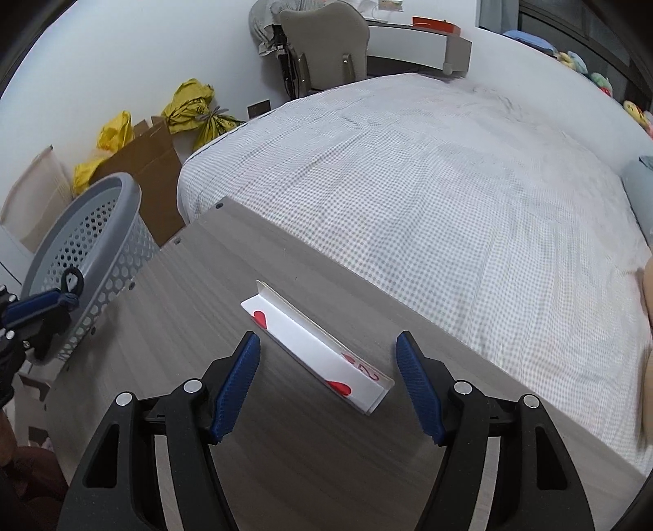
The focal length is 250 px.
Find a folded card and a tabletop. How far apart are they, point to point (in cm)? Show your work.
Folded card: at (314, 348), depth ≈ 12.0 cm
Tabletop: at (327, 449), depth ≈ 10.4 cm
Difference in the image plane ≈ 5.1 cm
Depth difference = 12.0 - 10.4 = 1.6 cm
Straight-line distance = √(difference in the image plane² + depth difference²) = √(5.1² + 1.6²) = 5.3 cm
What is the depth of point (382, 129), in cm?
46.3
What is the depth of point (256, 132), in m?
0.485
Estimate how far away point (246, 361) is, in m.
0.100
